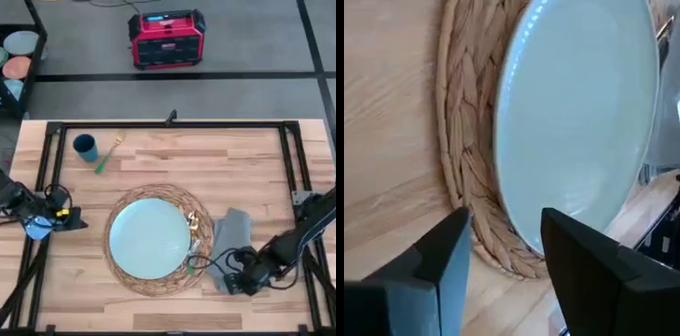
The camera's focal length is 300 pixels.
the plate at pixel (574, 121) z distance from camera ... 0.30 metres
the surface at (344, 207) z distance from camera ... 0.16 metres
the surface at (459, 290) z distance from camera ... 0.08 metres
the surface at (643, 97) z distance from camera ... 0.38 metres
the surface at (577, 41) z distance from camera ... 0.27 metres
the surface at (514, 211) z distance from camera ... 0.24 metres
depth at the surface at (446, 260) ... 0.06 metres
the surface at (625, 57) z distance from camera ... 0.35 metres
